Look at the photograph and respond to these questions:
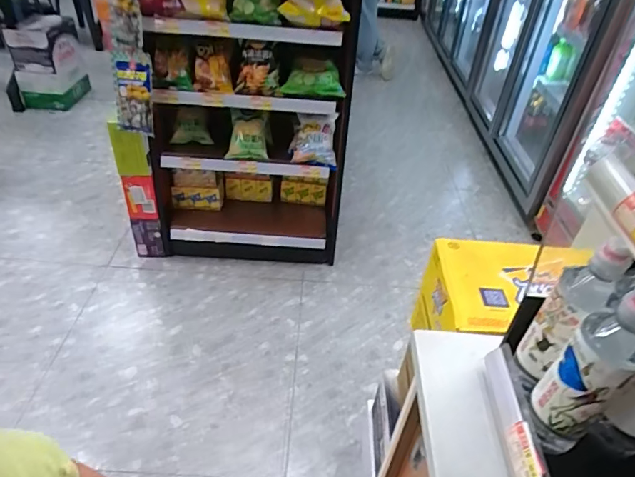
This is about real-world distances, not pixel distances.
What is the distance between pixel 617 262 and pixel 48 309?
180.9cm

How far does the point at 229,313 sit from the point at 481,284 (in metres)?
1.157

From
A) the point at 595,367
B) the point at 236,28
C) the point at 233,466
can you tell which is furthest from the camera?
the point at 236,28

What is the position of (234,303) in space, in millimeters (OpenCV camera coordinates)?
(-318, 247, 1768)

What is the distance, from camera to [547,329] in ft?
1.679

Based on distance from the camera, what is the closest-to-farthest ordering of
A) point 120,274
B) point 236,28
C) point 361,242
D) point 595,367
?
point 595,367 < point 236,28 < point 120,274 < point 361,242

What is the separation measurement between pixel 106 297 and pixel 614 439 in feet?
5.529

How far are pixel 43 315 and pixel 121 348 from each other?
360 millimetres

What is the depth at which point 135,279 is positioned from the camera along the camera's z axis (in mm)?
1822

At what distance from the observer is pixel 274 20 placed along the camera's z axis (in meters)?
1.592

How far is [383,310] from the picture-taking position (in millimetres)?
1800

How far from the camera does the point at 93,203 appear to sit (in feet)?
7.153

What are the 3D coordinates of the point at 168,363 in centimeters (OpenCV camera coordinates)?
(-49.8, 41.5, 154.0)

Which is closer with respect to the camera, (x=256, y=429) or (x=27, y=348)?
(x=256, y=429)

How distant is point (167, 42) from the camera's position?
1590mm

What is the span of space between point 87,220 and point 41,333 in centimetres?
59.0

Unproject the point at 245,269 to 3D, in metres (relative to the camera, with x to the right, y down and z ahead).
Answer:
(-0.303, 0.130, 1.931)

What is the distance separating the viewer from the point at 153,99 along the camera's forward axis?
160.7cm

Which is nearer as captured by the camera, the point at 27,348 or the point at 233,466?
the point at 233,466

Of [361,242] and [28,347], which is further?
[361,242]

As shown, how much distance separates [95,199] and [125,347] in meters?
0.914

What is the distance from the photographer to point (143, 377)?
1495mm

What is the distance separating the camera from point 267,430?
4.549 ft
